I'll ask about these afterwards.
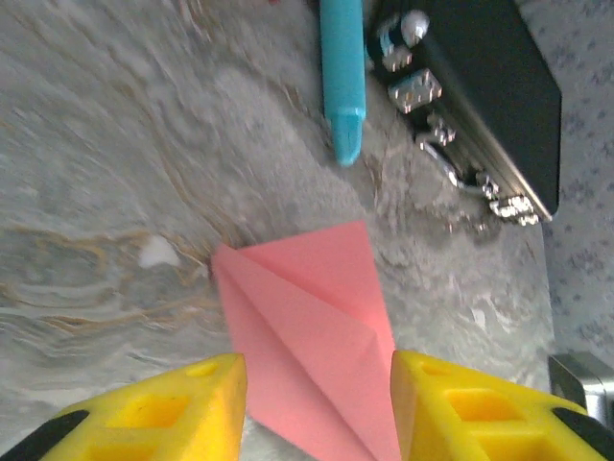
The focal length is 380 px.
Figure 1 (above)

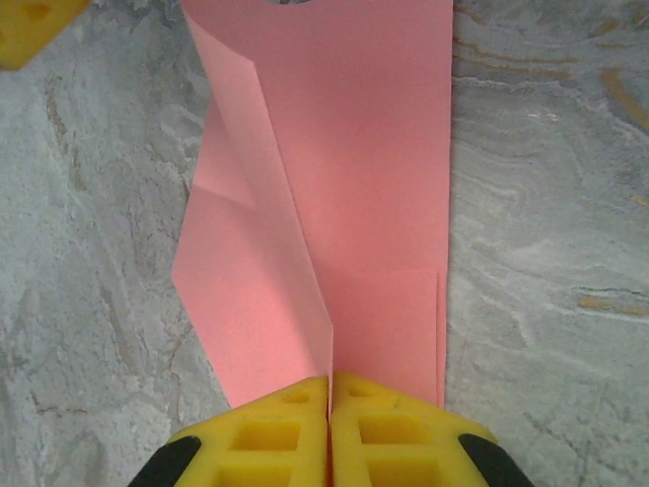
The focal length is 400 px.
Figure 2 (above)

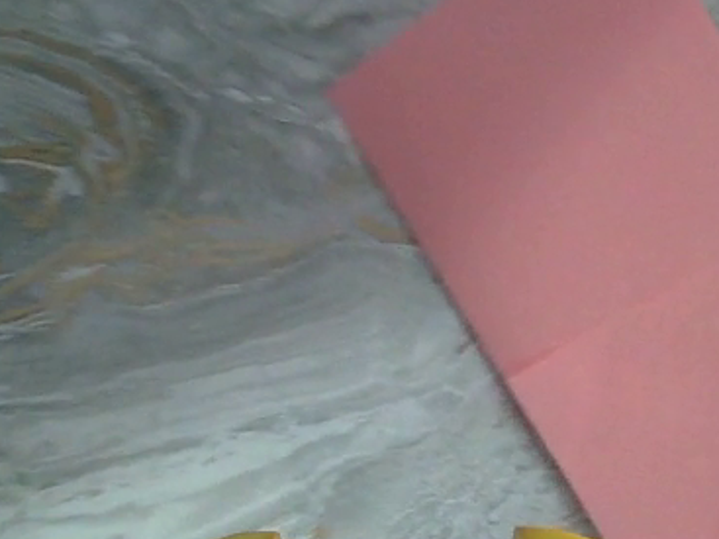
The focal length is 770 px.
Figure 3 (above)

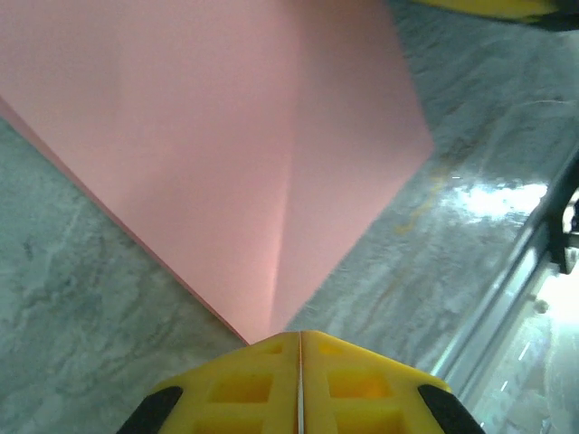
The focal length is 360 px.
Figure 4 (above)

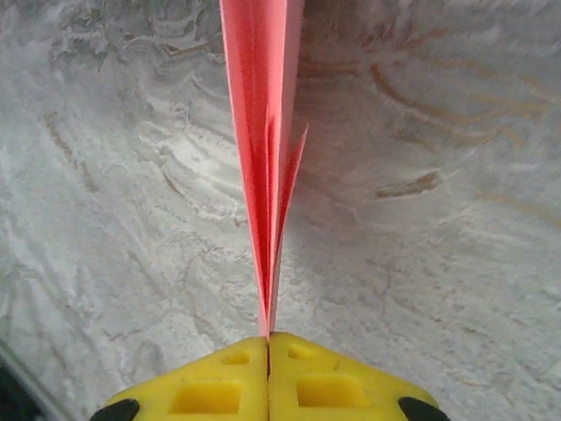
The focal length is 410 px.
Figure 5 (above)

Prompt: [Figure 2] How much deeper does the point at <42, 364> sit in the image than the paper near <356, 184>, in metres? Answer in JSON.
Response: {"answer_m": 0.068}

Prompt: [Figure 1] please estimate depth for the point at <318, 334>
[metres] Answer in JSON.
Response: {"answer_m": 0.214}

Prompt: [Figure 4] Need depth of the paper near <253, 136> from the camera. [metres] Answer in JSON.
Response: {"answer_m": 0.090}

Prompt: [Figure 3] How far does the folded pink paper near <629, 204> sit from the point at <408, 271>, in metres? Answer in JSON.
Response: {"answer_m": 0.066}

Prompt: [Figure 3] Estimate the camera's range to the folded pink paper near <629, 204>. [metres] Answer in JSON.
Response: {"answer_m": 0.212}

